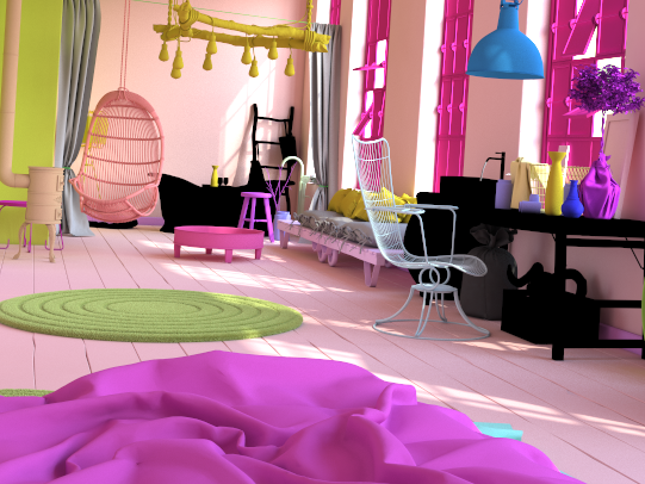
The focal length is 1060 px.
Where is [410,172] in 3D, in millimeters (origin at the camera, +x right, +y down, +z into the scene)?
(878, -693, 10471)

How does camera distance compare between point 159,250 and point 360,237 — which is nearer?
point 360,237

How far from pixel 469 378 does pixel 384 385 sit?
219 centimetres

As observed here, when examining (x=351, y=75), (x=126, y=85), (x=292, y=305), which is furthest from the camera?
(x=126, y=85)

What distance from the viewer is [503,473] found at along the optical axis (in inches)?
90.9

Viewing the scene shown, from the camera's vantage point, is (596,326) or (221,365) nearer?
(221,365)

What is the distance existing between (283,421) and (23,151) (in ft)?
28.9

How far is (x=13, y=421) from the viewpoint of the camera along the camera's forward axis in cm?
256

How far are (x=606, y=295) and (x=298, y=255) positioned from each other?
202 inches

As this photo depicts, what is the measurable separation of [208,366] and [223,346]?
2.91 metres

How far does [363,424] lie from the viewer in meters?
2.42

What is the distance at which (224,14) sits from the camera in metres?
14.5

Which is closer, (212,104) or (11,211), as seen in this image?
(11,211)

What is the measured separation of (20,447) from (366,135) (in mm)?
10599

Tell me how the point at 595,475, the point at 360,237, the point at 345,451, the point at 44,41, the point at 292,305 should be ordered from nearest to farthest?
the point at 345,451 < the point at 595,475 < the point at 292,305 < the point at 360,237 < the point at 44,41

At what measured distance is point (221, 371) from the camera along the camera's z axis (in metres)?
3.06

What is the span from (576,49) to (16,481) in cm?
610

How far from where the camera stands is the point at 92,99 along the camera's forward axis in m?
14.2

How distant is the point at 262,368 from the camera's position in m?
3.16

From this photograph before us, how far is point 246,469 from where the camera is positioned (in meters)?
2.38

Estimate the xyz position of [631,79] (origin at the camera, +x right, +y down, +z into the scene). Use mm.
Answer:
(1836, -966, 6119)

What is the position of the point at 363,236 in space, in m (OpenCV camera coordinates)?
(0.36, -0.05, 9.28)

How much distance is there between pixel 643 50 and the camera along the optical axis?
6.39 meters
